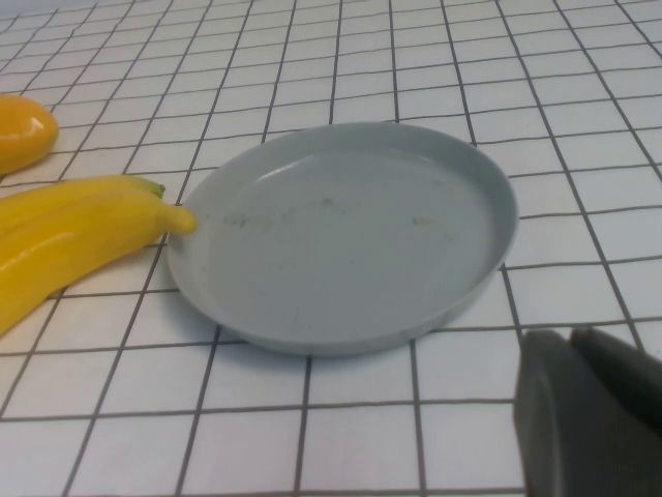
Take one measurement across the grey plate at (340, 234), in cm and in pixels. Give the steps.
Physical size ≈ 18.6 cm
Opposite edges: (169, 268), (517, 210)
Size in pixels = √((517 - 169)² + (268 - 210)²) = 353 px
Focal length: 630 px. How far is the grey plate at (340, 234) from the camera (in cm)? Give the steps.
Depth = focal length × physical size / size in pixels = 630 × 18.6 / 353 = 33.2 cm
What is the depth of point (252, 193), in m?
0.400
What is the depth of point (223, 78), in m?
0.549
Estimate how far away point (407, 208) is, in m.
0.365
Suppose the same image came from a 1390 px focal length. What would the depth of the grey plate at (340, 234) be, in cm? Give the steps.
Depth = focal length × physical size / size in pixels = 1390 × 18.6 / 353 = 73.2 cm
